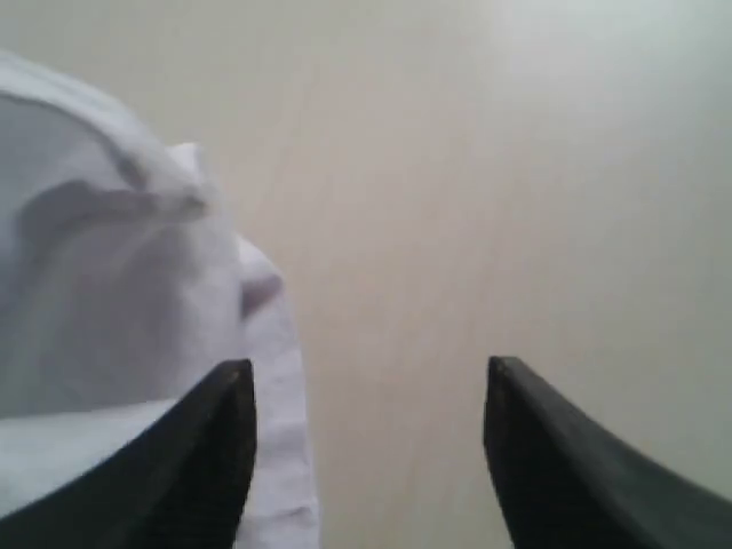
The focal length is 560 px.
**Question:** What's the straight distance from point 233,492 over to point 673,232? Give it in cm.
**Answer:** 18.7

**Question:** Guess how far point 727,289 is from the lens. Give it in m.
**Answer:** 0.202

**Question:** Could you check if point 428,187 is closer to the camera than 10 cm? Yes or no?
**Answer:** No

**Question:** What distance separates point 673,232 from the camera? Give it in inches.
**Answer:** 8.5

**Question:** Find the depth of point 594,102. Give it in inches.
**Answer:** 9.7

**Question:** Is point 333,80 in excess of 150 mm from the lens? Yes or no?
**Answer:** Yes

